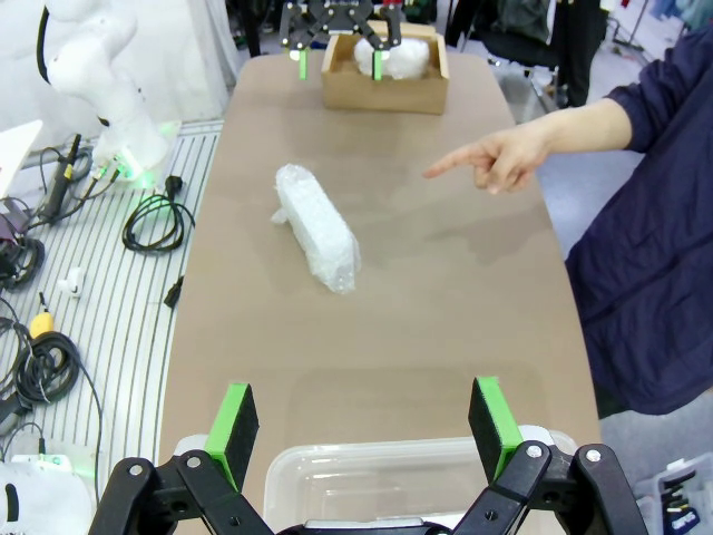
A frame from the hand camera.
* **the wrapped clock longest dimension:** 7.9in.
* **depth to the wrapped clock:** 21.2in.
* **required jaw opening for the wrapped clock:** 2.8in.
